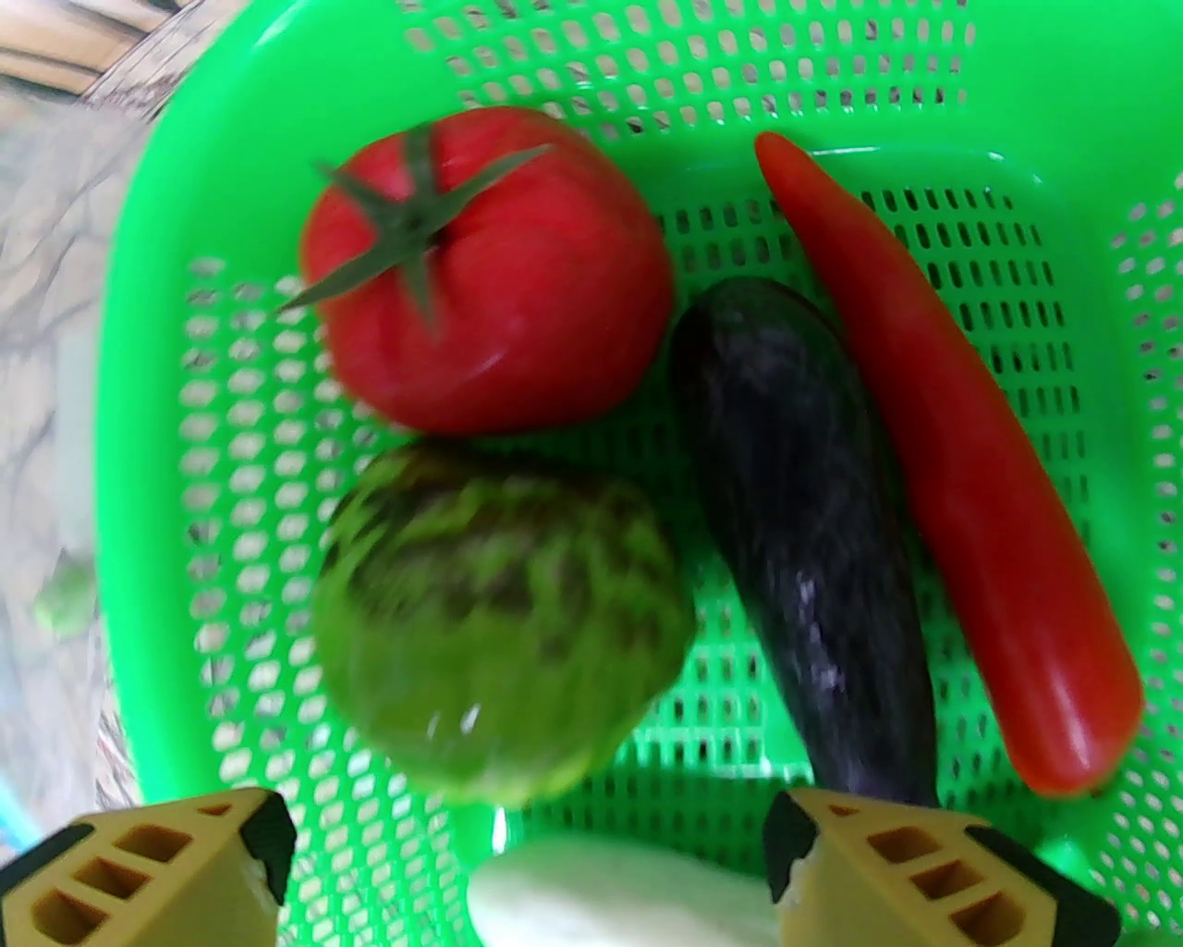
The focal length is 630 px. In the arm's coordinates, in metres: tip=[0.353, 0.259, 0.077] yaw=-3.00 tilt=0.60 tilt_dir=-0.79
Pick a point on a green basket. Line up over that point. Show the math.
Green basket: at (930, 136)
Spot straight below the gripper: (568, 763)
Error right in the picture ≈ 0.088 m
Error up in the picture ≈ 0.142 m
Picture right, in the arm's axes = (cos(yaw), sin(yaw)) = (cos(-3.00), sin(-3.00)) = (-0.990, -0.141)
Picture up, in the arm's axes = (-sin(yaw), cos(yaw)) = (0.141, -0.990)
Move = error right × picture right + error up × picture up = 0.088 × (-0.990, -0.141) + 0.142 × (0.141, -0.990) = (-0.067, -0.153) m
Target = tip + move = (0.353, 0.259) + (-0.067, -0.153) = (0.286, 0.106) m
Length of the move = √((-0.067)² + (-0.153)²) = 0.167 m
Lined up before moving (within 0.02 m)? 0.167 ≥ 0.02, so no
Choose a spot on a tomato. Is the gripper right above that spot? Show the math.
Tomato: at (506, 301)
Spot straight below the gripper: (568, 763)
Error right in the picture ≈ -0.010 m
Error up in the picture ≈ 0.079 m
Picture right, in the arm's axes = (cos(yaw), sin(yaw)) = (cos(-3.00), sin(-3.00)) = (-0.990, -0.141)
Picture up, in the arm's axes = (-sin(yaw), cos(yaw)) = (0.141, -0.990)
Move = error right × picture right + error up × picture up = -0.010 × (-0.990, -0.141) + 0.079 × (0.141, -0.990) = (0.021, -0.077) m
Target = tip + move = (0.353, 0.259) + (0.021, -0.077) = (0.374, 0.182) m
Length of the move = √(0.021² + (-0.077)²) = 0.080 m
Lined up (within 0.02 m)? 0.080 ≥ 0.02, so no
